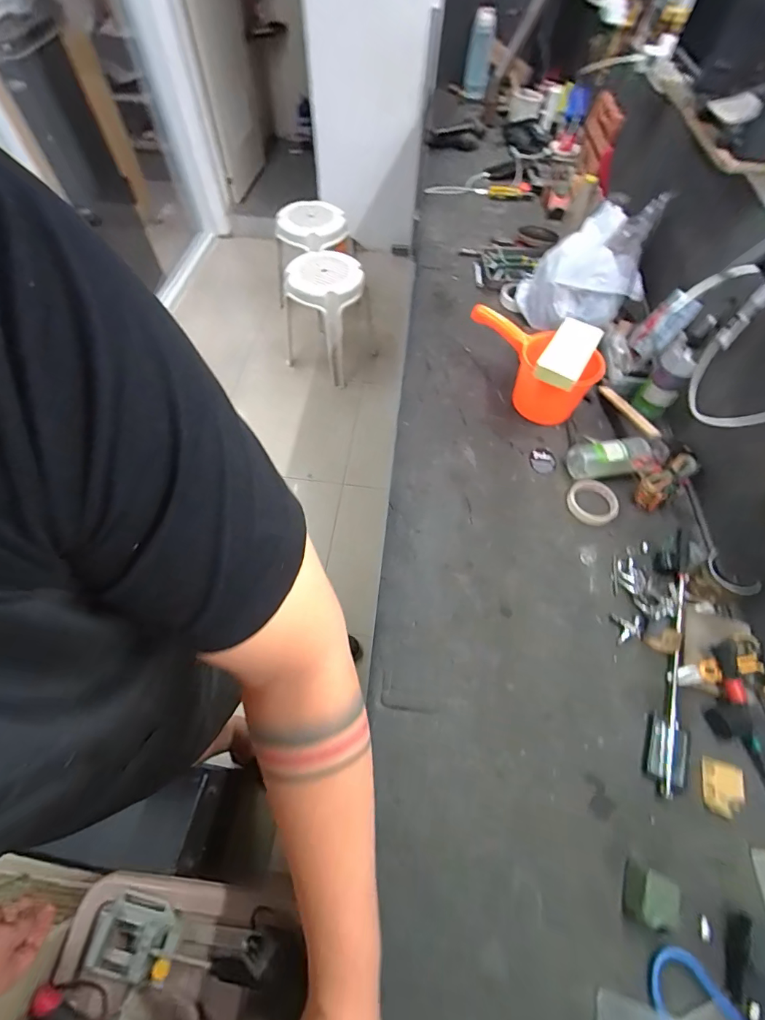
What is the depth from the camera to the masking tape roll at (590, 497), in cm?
76.7
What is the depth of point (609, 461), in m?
0.76
